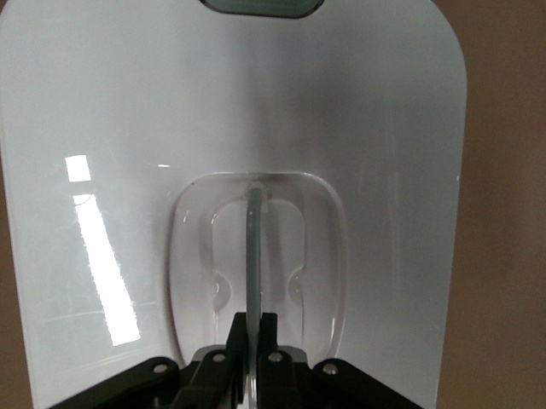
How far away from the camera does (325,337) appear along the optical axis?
9.20 inches

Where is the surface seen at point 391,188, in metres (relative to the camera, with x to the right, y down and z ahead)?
(0.079, -0.013, 0.227)

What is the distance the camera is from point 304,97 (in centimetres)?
20.6

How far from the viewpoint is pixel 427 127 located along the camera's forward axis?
224 mm

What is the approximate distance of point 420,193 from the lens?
0.761ft

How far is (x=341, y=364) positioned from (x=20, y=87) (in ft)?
0.700

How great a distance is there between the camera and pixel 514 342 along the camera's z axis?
31.0cm

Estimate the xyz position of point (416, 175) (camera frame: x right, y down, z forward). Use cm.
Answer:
(9.8, -2.3, 22.9)

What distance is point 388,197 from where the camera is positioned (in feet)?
0.746

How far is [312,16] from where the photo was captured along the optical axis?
0.197 m

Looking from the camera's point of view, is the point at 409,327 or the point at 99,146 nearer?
the point at 99,146

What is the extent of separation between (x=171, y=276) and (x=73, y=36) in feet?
0.486

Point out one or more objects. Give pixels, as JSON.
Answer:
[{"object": "clear recessed handle", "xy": [256, 263]}]

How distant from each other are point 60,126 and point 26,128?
0.055 feet

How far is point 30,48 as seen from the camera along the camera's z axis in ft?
0.584

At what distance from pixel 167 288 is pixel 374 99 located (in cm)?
18.1

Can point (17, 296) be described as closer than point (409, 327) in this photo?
Yes
